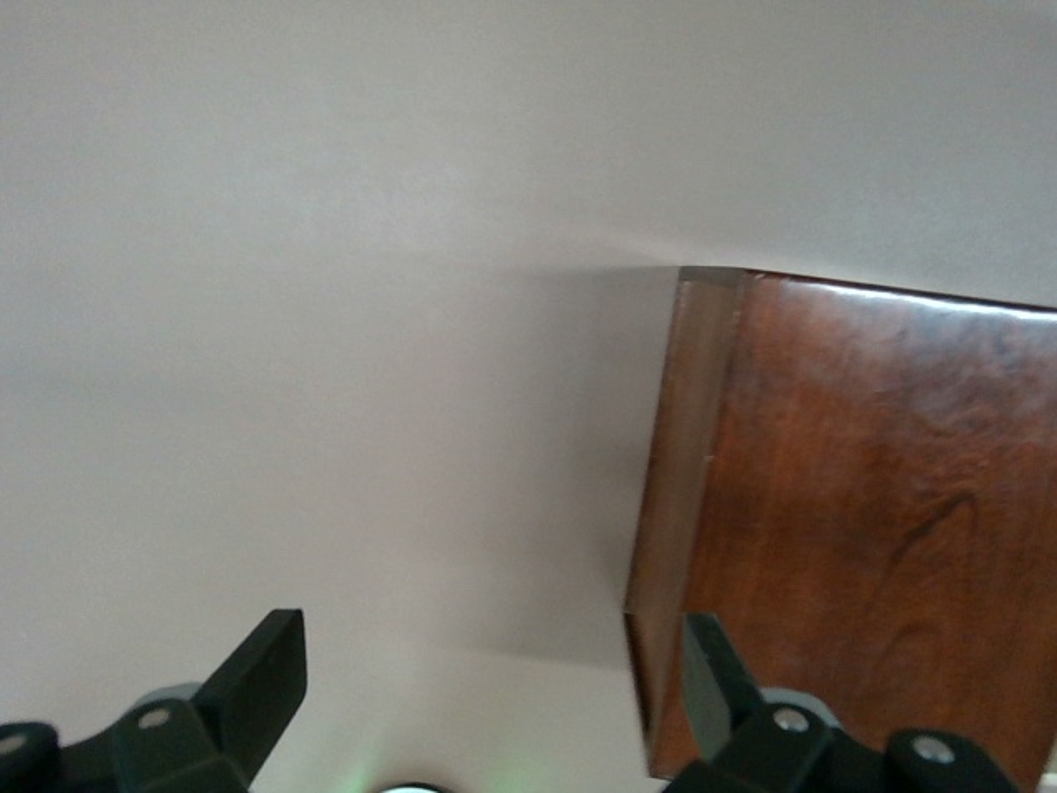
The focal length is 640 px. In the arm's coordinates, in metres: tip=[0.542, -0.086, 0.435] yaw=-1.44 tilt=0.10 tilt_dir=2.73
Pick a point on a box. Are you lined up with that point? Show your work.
Box: pixel (876, 529)
Where the gripper would land: (548, 386)
Offset right in the picture ≈ 0.207 m
Offset up in the picture ≈ -0.058 m
Picture right, in the arm's axes = (cos(yaw), sin(yaw)) = (cos(-1.44), sin(-1.44)) = (0.130, -0.991)
Picture up, in the arm's axes = (-sin(yaw), cos(yaw)) = (0.991, 0.130)
Move = offset right × picture right + offset up × picture up = 0.207 × (0.130, -0.991) + (-0.058) × (0.991, 0.130) = (-0.031, -0.213) m
New position = tip + move = (0.542, -0.086) + (-0.031, -0.213) = (0.511, -0.299) m
Distance to move = √((-0.031)² + (-0.213)²) = 0.215 m
Lined up (within 0.02 m)? 0.215 ≥ 0.02, so no
